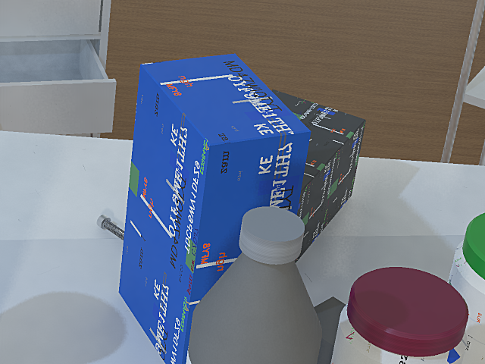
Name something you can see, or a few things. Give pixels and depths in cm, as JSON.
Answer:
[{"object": "box", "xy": [200, 185], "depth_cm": 79.9}, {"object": "bolt", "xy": [110, 226], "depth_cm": 99.6}]

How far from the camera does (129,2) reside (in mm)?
3447

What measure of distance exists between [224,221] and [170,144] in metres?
0.056

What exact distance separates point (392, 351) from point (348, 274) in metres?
0.254

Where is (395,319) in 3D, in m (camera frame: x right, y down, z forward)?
(0.080, 0.072, 0.744)

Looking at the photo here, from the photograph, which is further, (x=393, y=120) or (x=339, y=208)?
(x=393, y=120)

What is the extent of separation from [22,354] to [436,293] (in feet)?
0.879

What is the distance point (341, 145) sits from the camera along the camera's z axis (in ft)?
3.314

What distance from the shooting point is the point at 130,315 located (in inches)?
36.34

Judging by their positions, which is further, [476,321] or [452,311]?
[476,321]

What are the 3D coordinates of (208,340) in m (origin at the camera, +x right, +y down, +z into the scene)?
(-0.017, 0.076, 0.683)

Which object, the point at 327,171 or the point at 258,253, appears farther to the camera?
the point at 327,171

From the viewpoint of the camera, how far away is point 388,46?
3.415m

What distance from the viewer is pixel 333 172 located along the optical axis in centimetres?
101.0

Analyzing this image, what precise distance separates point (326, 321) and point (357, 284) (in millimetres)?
132

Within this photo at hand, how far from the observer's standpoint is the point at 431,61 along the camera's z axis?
3.372 m

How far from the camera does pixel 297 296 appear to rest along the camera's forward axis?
680 millimetres

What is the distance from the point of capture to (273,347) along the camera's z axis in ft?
2.215
